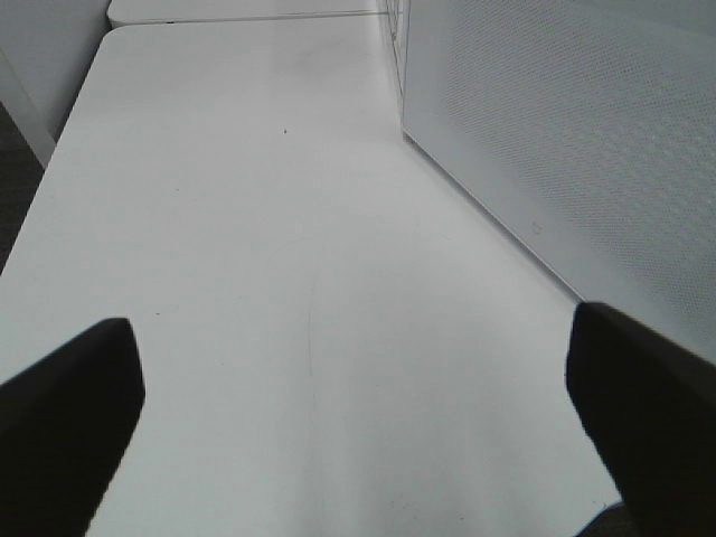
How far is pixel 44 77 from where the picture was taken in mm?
576

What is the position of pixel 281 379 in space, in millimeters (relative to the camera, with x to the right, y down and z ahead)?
(-51, 94, 381)

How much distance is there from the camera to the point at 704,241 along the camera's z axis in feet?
0.982

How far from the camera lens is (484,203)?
0.474 meters

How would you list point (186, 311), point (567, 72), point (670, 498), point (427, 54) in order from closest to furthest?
point (670, 498) < point (567, 72) < point (186, 311) < point (427, 54)

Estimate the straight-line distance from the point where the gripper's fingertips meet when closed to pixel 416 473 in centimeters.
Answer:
24.6

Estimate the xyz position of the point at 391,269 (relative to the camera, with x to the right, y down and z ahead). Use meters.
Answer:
(0.028, 0.020, 0.442)

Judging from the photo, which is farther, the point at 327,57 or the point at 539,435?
the point at 327,57

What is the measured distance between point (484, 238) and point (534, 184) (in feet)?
0.236

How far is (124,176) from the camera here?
0.523 m

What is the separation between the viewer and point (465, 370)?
383mm

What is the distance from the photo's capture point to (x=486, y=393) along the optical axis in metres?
0.372

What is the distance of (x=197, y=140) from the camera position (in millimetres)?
555

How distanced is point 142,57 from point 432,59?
1.245ft

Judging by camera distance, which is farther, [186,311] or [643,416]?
[186,311]

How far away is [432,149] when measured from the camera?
20.15 inches

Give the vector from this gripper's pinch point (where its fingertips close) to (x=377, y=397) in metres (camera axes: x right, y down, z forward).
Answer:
(0.015, 0.071, 0.250)

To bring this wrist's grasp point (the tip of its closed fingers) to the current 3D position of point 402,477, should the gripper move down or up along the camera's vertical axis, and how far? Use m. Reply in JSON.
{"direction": "down", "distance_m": 0.110}

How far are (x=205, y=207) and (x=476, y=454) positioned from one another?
30.3 cm

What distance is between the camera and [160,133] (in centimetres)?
56.3

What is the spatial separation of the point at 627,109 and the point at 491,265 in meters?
0.167

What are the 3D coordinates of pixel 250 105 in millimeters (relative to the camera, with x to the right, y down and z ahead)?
(-113, -148, 590)

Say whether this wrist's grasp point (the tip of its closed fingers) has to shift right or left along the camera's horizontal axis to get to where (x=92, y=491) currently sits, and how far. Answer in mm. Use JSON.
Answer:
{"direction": "left", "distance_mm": 47}

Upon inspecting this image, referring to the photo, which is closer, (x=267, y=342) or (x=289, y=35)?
(x=267, y=342)

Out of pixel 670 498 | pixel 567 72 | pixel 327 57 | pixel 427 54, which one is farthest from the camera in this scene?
pixel 327 57

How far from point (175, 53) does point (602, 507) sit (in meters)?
0.623

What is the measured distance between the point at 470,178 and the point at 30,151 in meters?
0.476
